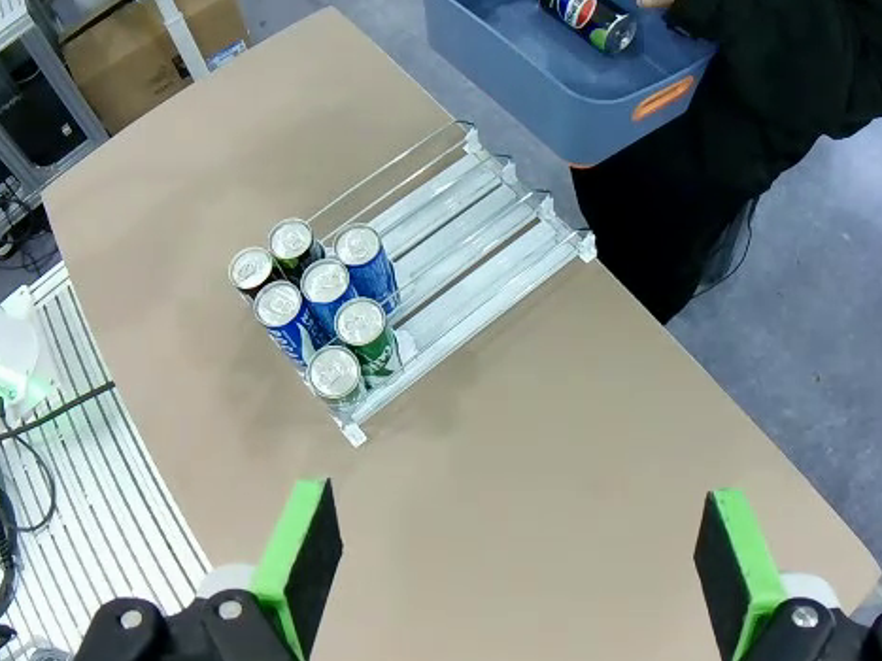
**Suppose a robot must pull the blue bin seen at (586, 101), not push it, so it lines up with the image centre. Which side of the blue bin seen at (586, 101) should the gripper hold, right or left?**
Left.

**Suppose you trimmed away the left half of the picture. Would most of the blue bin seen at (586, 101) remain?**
Yes.

